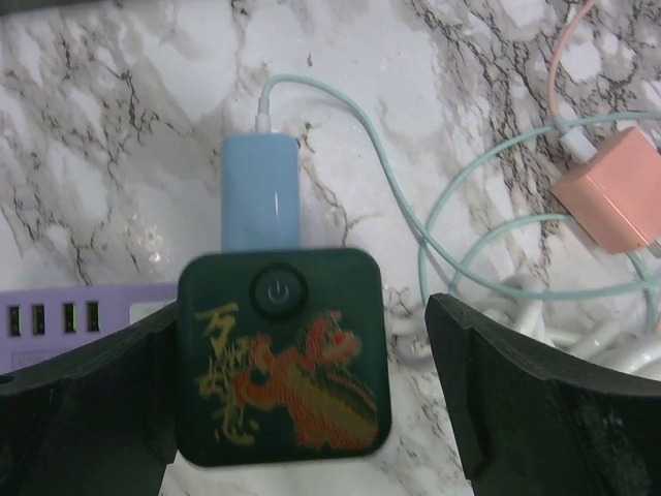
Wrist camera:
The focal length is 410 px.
(1) If the wrist rolled 180 degrees so the camera is upside down, would the blue plug show up to the right or left of the purple USB strip?
Solution: Left
(2) In a pixel editor, which arrow, right or left, would you hold to drag a marker placed on the blue plug over to the purple USB strip?
Solution: Left
(3) If the photo is trimmed a little at a time from the top, which of the purple USB strip or the pink charger gets cut off first?
Solution: The pink charger
(4) If the image were wrongly displayed as its mirror image, which way would one look from the socket block near [72, 339] to find the pink charger, right or left?
Solution: Left
(5) Quick one, camera's view: which side of the pink charger is farther from the gripper, right or left?
Solution: Right
